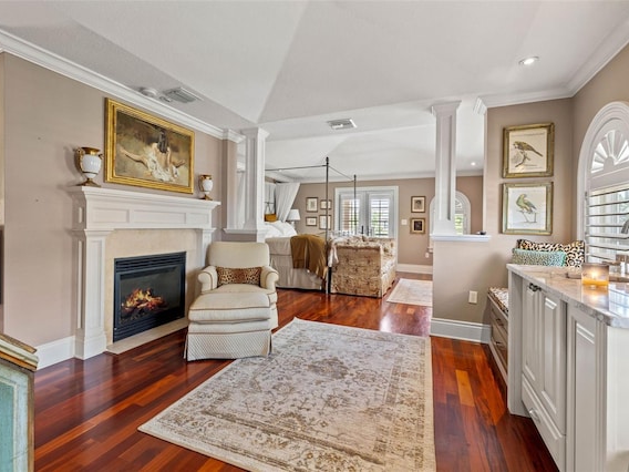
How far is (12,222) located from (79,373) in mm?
1236

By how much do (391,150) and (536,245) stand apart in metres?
4.02

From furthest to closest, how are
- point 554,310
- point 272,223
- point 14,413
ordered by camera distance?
point 272,223
point 554,310
point 14,413

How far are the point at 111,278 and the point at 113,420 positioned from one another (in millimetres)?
1467

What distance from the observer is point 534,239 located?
307cm

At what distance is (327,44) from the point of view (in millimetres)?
2436

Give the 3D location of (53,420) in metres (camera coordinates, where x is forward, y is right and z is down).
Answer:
(1.75, -1.51, 1.07)

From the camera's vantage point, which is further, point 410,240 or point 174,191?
point 410,240

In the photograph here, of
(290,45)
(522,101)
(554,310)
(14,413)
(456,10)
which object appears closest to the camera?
(14,413)

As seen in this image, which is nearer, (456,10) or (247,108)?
(456,10)

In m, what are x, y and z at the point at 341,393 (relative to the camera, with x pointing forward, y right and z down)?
(2.08, 0.19, 1.08)

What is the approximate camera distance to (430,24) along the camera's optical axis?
7.12 feet

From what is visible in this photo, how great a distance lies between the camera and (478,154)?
5.75 metres

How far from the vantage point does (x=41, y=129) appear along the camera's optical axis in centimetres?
237

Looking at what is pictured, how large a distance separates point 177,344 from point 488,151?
145 inches

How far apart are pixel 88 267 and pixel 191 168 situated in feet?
5.48

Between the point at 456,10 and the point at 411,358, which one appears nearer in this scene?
the point at 456,10

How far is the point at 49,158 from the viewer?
2428mm

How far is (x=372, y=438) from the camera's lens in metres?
1.65

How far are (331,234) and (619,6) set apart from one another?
18.1 ft

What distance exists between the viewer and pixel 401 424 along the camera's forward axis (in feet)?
5.79

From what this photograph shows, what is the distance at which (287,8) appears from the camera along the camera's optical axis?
2.17m

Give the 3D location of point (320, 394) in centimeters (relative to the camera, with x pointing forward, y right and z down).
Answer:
(206, 4, 108)
